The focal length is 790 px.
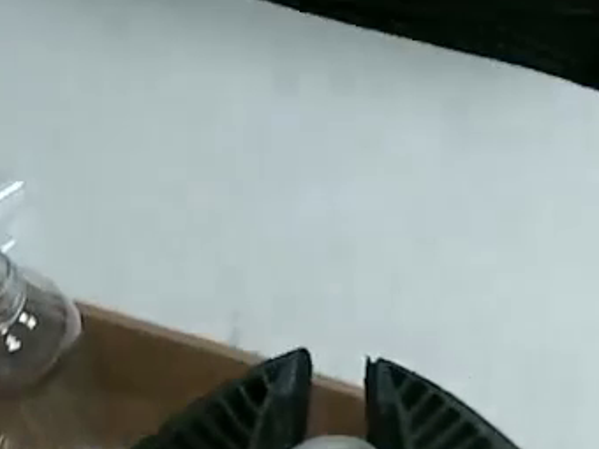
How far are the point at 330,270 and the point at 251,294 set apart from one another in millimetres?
38

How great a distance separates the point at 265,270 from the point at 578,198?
6.56 inches

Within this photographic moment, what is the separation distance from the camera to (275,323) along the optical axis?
1.110 feet

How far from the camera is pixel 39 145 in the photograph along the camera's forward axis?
0.395 metres

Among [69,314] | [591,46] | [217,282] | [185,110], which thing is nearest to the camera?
[69,314]

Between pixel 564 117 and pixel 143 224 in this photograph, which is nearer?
pixel 143 224

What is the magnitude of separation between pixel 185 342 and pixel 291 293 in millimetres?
79

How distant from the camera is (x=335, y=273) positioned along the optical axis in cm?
35.7

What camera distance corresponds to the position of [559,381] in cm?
32.7

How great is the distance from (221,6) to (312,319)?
0.717ft

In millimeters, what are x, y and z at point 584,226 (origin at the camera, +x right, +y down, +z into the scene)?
(141, 1, 385)

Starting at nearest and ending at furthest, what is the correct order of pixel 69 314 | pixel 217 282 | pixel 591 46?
pixel 69 314 → pixel 217 282 → pixel 591 46

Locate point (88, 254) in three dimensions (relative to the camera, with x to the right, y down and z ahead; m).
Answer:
(-0.091, 0.013, 0.355)

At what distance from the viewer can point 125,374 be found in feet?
0.978

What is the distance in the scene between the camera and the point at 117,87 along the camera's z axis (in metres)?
0.424

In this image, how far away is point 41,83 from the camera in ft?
1.382

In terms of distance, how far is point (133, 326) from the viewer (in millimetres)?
281

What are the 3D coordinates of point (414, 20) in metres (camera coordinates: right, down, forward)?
(0.086, -0.152, 0.596)

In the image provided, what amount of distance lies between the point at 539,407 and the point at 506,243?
3.42 inches

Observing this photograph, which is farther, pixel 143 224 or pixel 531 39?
pixel 531 39

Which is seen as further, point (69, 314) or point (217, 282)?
point (217, 282)

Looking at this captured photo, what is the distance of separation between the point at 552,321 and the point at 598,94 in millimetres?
167

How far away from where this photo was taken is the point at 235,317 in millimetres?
339
